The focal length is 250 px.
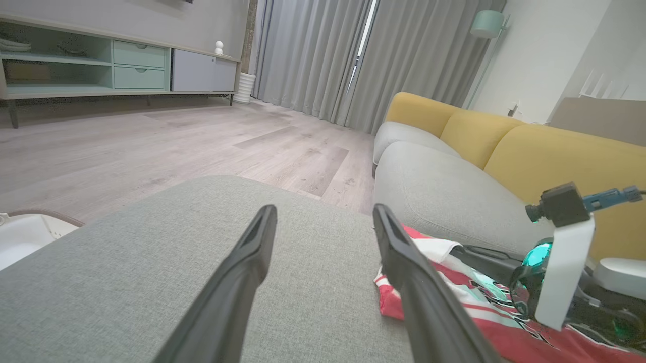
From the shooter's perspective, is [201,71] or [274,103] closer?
[201,71]

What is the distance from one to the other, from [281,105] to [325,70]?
2.676ft

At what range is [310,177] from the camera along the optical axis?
1.534 meters

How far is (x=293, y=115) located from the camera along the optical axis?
10.781ft

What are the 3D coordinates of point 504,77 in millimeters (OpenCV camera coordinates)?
(1722, -1092, 2272)

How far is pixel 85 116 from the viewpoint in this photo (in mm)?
1457

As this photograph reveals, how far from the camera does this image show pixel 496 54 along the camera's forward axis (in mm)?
2637

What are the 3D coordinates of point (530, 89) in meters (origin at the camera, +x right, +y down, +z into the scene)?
(1.571, -0.777, 1.804)

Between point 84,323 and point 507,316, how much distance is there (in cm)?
38.1

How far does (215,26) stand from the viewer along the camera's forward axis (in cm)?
257.0

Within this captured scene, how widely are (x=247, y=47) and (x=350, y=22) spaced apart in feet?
4.490

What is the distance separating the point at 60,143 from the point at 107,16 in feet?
3.624

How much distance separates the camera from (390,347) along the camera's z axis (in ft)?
0.708

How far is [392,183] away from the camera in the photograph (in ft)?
2.959

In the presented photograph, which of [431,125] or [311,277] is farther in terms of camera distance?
[431,125]

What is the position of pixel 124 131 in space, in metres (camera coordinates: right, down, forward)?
(-1.154, -0.359, 1.410)

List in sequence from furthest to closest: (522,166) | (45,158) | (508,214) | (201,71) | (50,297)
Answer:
(201,71) > (522,166) > (45,158) > (508,214) > (50,297)

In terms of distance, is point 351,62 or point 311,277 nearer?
point 311,277

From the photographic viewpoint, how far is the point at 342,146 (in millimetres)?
2458

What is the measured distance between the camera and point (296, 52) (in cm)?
340.7

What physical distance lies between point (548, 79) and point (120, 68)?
9.220ft

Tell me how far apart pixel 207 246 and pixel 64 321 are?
0.415 feet

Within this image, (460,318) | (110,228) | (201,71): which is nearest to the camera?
(460,318)
